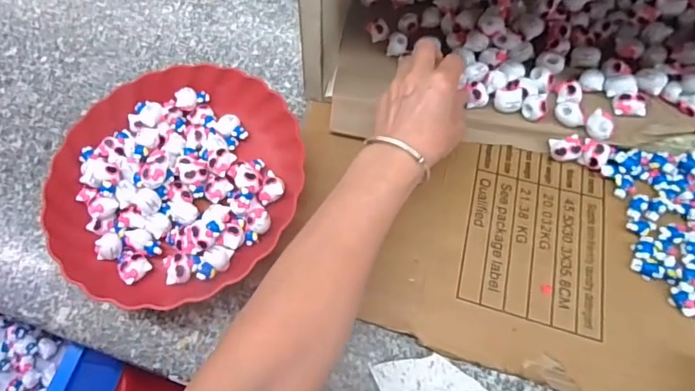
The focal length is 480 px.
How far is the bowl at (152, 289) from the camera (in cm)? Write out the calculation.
Edges: (43, 187), (303, 187)
True size ≈ 25.8 cm
Size in the image = 303 − 43 = 260 px
Depth = focal length × true size / size in the image = 480 × 25.8 / 260 = 47.6 cm
